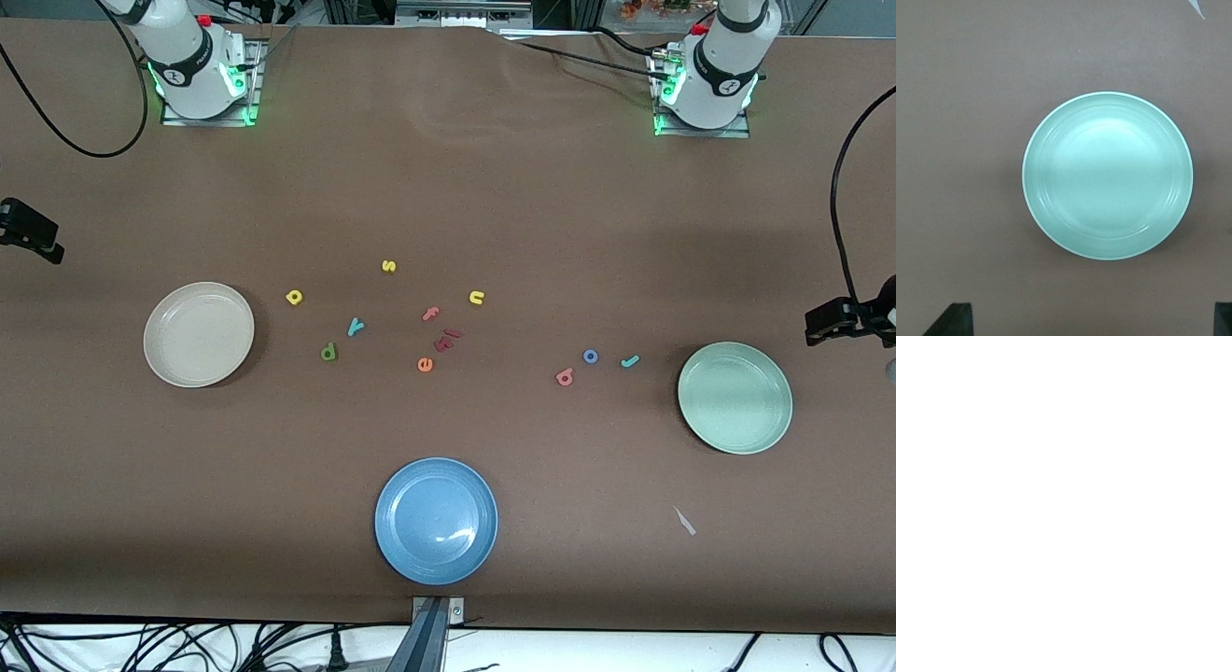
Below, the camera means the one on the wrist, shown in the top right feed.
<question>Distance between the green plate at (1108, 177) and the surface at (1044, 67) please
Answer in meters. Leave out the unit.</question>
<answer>0.15</answer>
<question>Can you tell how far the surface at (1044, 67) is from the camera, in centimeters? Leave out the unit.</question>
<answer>49</answer>
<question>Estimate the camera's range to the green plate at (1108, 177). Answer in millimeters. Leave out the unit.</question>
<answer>493</answer>
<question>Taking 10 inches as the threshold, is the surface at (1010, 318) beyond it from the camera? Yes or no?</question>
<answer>yes</answer>
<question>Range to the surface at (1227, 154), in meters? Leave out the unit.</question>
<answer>0.47</answer>
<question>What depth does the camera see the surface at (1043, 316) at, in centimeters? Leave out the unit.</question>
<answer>54</answer>
